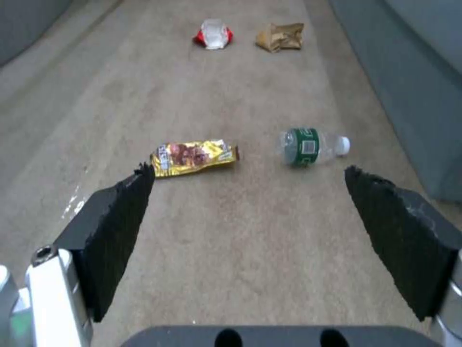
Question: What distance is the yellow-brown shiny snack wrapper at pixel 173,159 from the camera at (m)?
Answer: ~0.528 m

